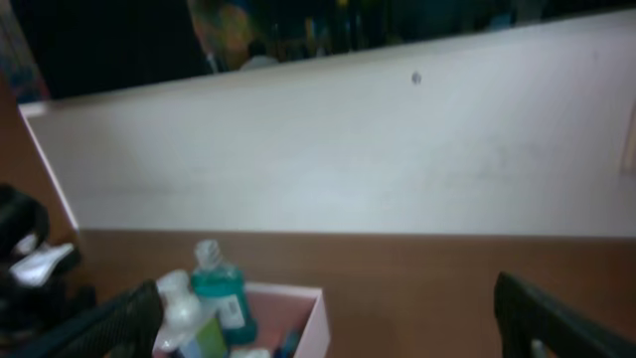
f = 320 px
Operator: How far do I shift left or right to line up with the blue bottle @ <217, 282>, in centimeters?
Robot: left: 13.7 cm
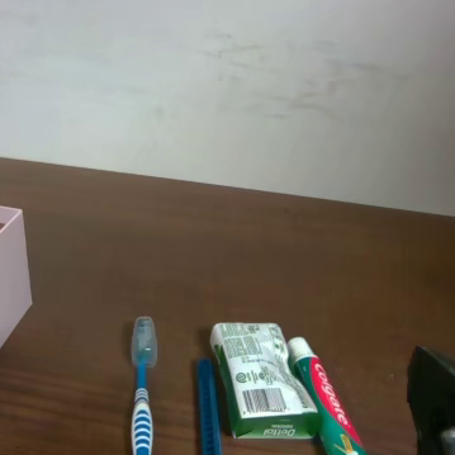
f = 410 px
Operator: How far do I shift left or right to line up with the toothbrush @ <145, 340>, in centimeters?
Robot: left: 2.6 cm
